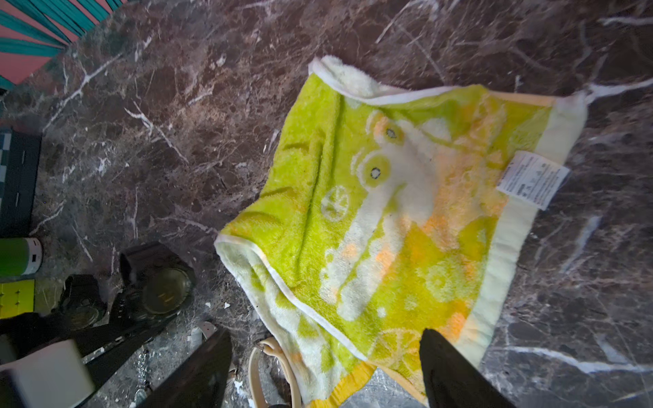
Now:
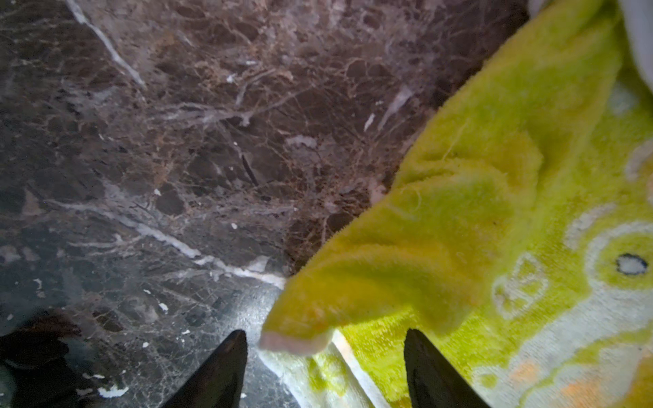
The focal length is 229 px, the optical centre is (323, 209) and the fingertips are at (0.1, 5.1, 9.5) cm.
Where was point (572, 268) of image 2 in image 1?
[356, 184]
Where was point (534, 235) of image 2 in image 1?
[340, 174]
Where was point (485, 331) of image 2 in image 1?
[321, 229]
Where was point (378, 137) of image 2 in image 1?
[269, 153]
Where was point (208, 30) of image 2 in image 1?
[207, 134]
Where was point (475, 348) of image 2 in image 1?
[320, 240]
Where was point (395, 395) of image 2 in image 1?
[292, 283]
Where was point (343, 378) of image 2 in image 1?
[264, 275]
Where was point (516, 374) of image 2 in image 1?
[345, 253]
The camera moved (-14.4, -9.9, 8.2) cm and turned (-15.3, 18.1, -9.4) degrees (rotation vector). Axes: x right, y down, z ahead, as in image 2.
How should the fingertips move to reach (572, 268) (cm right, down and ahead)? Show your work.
Match in image 1: (356, 184)
Lens distortion: small
With the camera's turn undone = (356, 184) rotated by (15.3, -18.1, 9.4) degrees = (292, 118)
Parallax in x = 292 - 572 = -280 px
Pixels from centre = 292 - 323 = -31 px
Depth = (focal length * move right - pixels from centre * move ahead) / parallax = (229 * (-14.4) - (-31) * 8.2) / (-280) = (-3297.6 - (-254.2)) / (-280) = -3043.4 / (-280) = 10.9 cm
Right of the camera: about 11.9 cm
Down from the camera: about 2.6 cm
Offset = (right, down, depth) - fingertips = (11.9, 2.6, 10.9) - (0.1, 5.1, 9.5) = (11.8, -2.5, 1.4) cm
Between the fingers? no
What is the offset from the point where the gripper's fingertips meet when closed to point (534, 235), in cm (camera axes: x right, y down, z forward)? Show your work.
Match in image 1: (340, 174)
Lens distortion: small
With the camera's turn undone = (340, 174) rotated by (15.3, -18.1, 9.4) degrees = (276, 103)
Parallax in x = 276 - 534 = -258 px
Pixels from centre = 276 - 323 = -47 px
Depth = (focal length * move right - pixels from centre * move ahead) / parallax = (229 * (-14.4) - (-47) * 8.2) / (-258) = (-3297.6 - (-385.4)) / (-258) = -2912.2 / (-258) = 11.3 cm
Right of the camera = (x - centre x) * depth / focal length = (534 - 323) * 11.3 / 229 = 10.4 cm
Down from the camera = (y - centre y) * depth / focal length = (235 - 209) * 11.3 / 229 = 1.3 cm
Offset = (right, down, depth) - fingertips = (10.4, 1.3, 11.3) - (0.1, 5.1, 9.5) = (10.3, -3.8, 1.8) cm
Between the fingers? no
